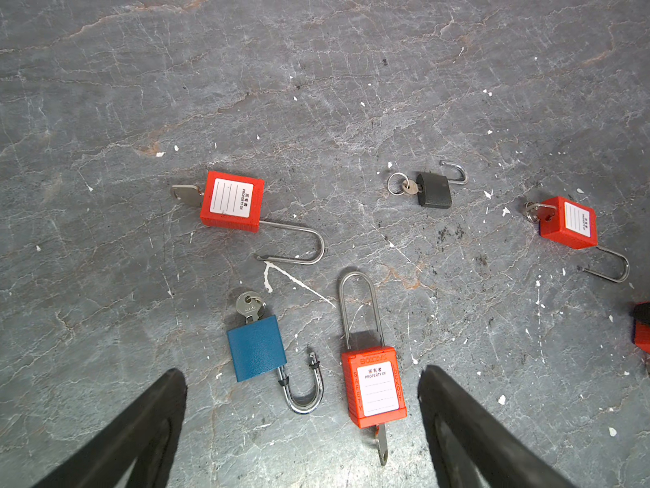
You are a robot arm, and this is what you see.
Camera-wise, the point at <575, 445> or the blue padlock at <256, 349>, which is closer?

The blue padlock at <256, 349>.

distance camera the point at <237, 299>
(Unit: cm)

Around 20.8 cm.

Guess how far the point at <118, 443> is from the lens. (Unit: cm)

Around 5.8 cm.

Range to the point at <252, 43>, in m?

Around 0.271 m.

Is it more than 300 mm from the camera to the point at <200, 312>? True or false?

False.

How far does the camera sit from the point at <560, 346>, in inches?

Around 11.1 in.

